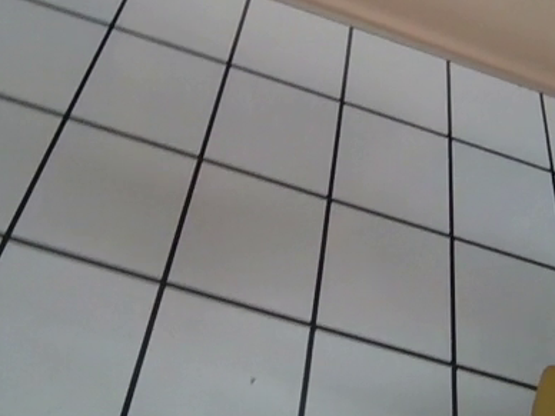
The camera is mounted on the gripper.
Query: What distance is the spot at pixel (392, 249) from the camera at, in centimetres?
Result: about 41.7 centimetres
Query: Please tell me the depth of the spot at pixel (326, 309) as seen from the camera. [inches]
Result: about 14.9 inches
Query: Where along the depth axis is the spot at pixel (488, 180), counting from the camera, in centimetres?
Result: about 48.2 centimetres
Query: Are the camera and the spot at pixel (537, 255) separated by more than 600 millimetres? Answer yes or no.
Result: no
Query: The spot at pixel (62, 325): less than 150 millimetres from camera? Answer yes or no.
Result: no
